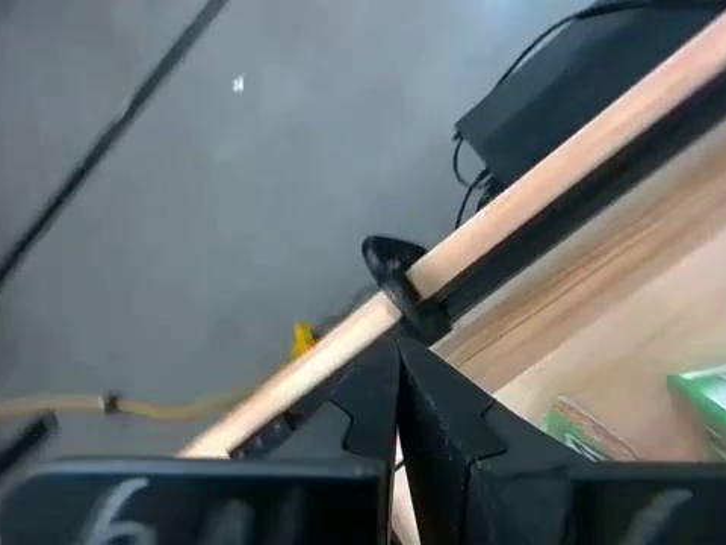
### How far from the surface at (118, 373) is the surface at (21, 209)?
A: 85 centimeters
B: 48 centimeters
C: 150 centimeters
A

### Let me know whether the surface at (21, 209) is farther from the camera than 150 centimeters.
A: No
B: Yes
B

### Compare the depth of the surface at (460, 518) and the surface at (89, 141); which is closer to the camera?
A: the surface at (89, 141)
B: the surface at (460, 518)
B

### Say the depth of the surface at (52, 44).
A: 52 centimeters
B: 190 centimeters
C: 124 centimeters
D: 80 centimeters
B

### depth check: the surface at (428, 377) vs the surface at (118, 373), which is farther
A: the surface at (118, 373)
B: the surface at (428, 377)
A

